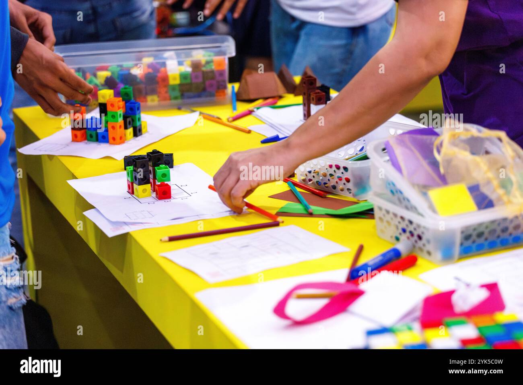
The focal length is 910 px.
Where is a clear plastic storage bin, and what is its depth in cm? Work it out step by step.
Position in the image: (157, 69)
Edges: (66, 63), (227, 73)
Size in pixels = √((227 - 66)² + (73 - 63)²) = 161 px
Actual size ≈ 32.6 cm
Distance = focal length × actual size / size in pixels = 910 × 32.6 / 161 = 184.3 cm
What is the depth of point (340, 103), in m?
1.188
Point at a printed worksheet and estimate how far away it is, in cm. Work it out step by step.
Position in the image: (252, 253)
Edges: (160, 254), (346, 248)
Size in pixels = √((346 - 160)² + (254 - 248)²) = 186 px
Actual size ≈ 23.4 cm
Distance = focal length × actual size / size in pixels = 910 × 23.4 / 186 = 114.5 cm
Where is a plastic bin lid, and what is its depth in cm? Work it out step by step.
Position in the image: (144, 50)
Edges: (58, 53), (233, 44)
Size in pixels = √((233 - 58)² + (53 - 44)²) = 175 px
Actual size ≈ 35.9 cm
Distance = focal length × actual size / size in pixels = 910 × 35.9 / 175 = 186.7 cm
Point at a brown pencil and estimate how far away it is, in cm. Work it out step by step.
Position in the image: (221, 231)
Edges: (160, 239), (279, 222)
Size in pixels = √((279 - 160)² + (239 - 222)²) = 120 px
Actual size ≈ 15.8 cm
Distance = focal length × actual size / size in pixels = 910 × 15.8 / 120 = 119.8 cm
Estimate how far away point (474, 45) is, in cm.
131.7
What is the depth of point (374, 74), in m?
1.170
